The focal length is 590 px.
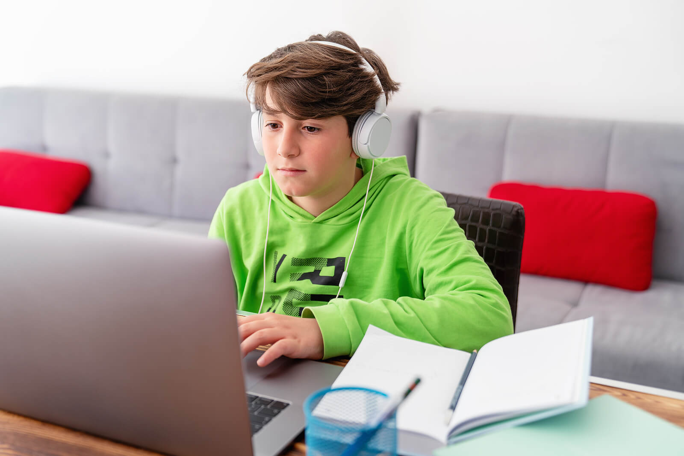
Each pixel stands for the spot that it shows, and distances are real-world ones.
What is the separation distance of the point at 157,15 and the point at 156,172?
79cm

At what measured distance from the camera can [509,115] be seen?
7.17ft

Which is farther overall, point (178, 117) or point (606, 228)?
point (178, 117)

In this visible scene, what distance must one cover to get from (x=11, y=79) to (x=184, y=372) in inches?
127

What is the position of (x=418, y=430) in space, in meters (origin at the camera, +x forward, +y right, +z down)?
(0.60, 0.08, 0.21)

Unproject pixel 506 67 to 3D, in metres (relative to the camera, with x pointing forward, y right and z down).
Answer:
(2.31, 0.64, -0.63)

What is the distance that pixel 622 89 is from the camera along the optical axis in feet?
7.15

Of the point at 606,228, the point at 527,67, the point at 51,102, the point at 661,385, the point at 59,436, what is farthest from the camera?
the point at 51,102

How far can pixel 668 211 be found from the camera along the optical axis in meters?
1.99

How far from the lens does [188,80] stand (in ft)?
9.25

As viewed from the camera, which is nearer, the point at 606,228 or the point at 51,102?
the point at 606,228

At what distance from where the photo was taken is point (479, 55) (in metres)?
2.34

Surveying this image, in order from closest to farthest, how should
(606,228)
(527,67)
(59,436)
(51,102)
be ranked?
1. (59,436)
2. (606,228)
3. (527,67)
4. (51,102)

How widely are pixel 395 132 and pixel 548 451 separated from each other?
71.7 inches

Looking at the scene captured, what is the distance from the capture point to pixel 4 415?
2.18 feet

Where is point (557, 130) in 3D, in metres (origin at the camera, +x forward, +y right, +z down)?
(2.09, 0.76, -0.34)

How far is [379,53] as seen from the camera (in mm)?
2482

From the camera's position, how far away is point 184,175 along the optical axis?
2572 millimetres

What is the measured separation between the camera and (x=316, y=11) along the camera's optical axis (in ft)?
8.27

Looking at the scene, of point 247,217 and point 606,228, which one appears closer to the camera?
point 247,217

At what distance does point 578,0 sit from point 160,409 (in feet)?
7.05

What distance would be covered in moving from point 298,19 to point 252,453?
2.31 m

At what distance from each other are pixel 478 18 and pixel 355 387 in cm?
203
